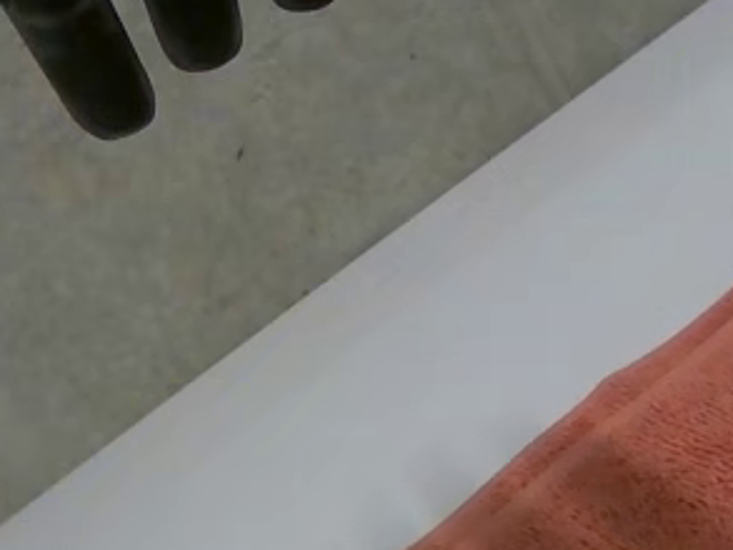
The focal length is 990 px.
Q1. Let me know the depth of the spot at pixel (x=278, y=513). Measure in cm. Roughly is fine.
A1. about 39 cm

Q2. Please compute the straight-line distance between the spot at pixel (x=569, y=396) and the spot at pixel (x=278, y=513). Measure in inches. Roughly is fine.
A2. about 5 in

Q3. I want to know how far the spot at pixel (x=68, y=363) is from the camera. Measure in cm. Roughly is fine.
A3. about 65 cm

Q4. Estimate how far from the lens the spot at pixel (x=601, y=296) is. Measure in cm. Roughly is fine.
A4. about 37 cm

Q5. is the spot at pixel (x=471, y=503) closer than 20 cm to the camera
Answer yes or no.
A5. no

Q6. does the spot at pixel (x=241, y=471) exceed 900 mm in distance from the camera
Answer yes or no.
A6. no

